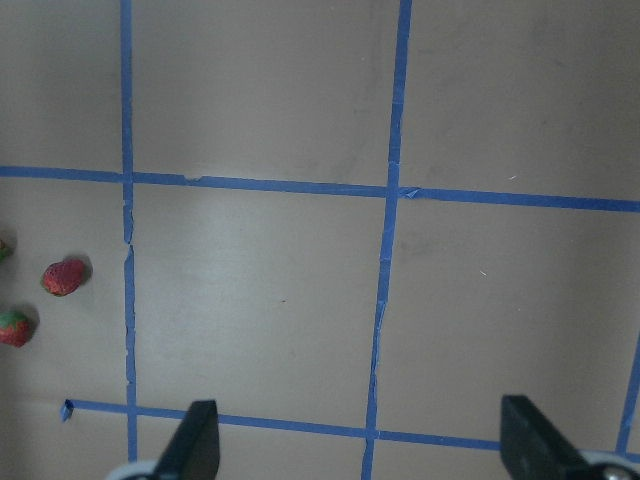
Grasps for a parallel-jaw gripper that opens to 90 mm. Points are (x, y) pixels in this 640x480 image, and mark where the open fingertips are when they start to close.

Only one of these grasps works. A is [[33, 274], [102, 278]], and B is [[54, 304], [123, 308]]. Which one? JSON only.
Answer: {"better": "A", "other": "misses"}

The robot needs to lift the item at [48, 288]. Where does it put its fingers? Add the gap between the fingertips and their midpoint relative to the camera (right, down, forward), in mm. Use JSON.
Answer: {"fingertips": [[55, 251], [79, 300]], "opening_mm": 52, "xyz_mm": [-244, 33, 445]}

